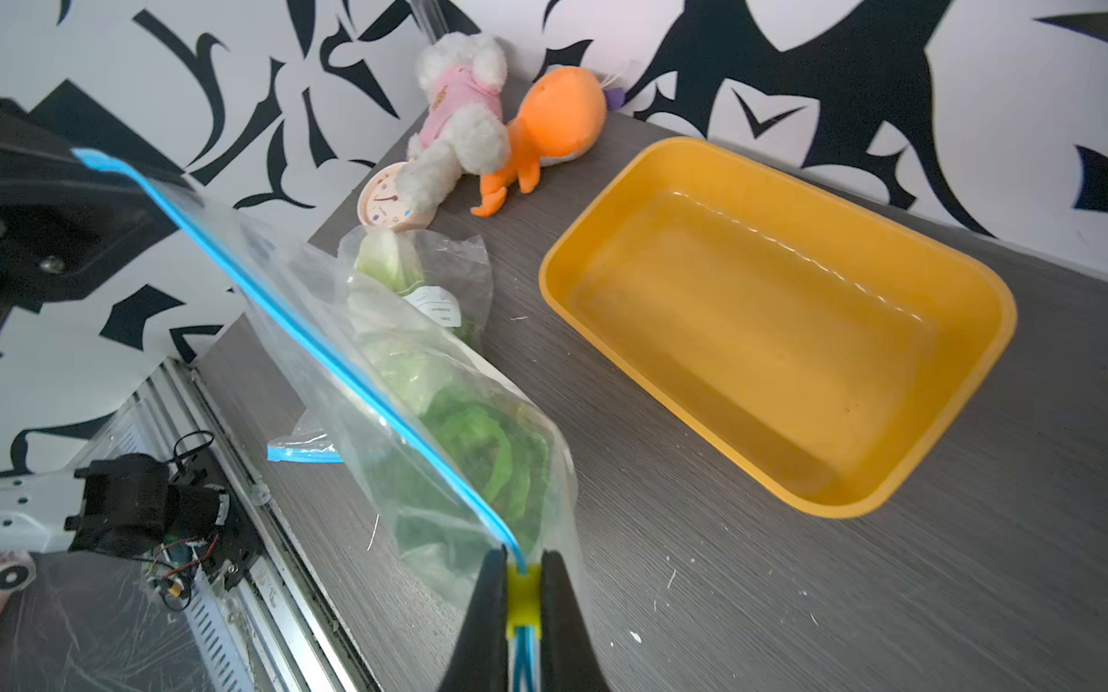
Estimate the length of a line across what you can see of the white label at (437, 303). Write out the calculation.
Physical size ≈ 6.1 cm
Opposite edges: (417, 289), (460, 320)
Apparent size = √((460 - 417)² + (320 - 289)²) = 53 px
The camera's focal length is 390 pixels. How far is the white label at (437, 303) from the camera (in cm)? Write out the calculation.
Distance from the camera = focal length · physical size / apparent size = 390 · 6.1 / 53 = 44.9 cm
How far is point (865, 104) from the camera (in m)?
0.384
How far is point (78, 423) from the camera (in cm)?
61.7
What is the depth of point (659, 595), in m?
0.351
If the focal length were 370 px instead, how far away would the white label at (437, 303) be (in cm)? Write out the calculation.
Distance from the camera = focal length · physical size / apparent size = 370 · 6.1 / 53 = 42.6 cm
